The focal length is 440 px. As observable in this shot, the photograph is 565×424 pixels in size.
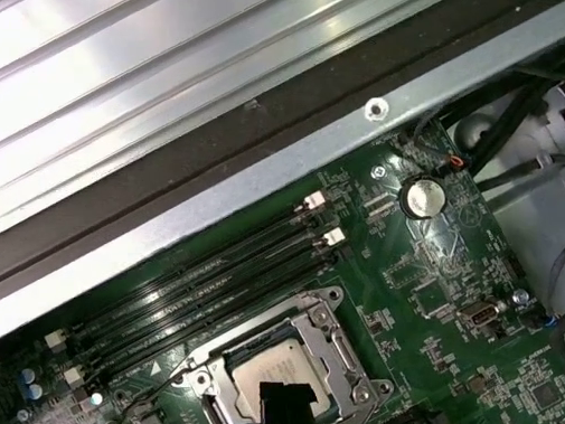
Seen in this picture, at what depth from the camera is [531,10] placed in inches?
3.74

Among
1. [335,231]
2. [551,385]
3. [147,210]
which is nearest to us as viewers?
[147,210]

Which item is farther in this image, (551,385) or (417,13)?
(551,385)

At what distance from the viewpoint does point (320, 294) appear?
23.6 centimetres

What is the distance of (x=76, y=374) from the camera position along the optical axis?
20.8 centimetres

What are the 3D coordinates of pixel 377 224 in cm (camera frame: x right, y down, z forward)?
(5.1, 0.7, 24.2)

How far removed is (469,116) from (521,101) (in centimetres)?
2.8

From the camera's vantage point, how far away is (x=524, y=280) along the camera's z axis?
0.801ft

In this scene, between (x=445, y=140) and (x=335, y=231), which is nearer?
(x=335, y=231)

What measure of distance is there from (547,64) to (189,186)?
0.24m

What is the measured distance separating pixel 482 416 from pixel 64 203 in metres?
0.24

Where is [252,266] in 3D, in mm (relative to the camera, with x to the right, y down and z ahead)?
(-16, 29, 234)

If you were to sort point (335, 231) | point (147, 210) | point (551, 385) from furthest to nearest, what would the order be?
1. point (551, 385)
2. point (335, 231)
3. point (147, 210)

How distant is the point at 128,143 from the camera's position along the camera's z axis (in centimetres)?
25.7

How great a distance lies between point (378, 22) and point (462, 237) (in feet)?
0.45

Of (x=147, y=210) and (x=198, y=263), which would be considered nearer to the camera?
(x=147, y=210)

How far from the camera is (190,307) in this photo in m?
0.23

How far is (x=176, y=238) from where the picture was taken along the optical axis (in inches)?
3.48

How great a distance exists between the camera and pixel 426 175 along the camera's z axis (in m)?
0.24

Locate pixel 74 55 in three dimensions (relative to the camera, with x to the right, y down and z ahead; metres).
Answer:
(-0.126, -0.095, 0.259)

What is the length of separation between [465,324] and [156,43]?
0.784 feet

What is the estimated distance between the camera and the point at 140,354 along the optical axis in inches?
8.98

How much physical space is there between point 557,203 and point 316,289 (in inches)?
5.90
